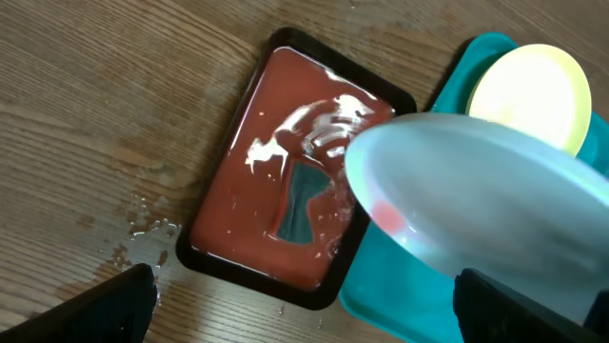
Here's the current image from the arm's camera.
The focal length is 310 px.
the reddish stain horizontal side vs hand:
right
measured depth of the reddish stain (mm):
259
end effector to the red tray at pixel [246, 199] axial (mm):
231
TCP lateral offset to the red tray (mm; count left as positive):
+67
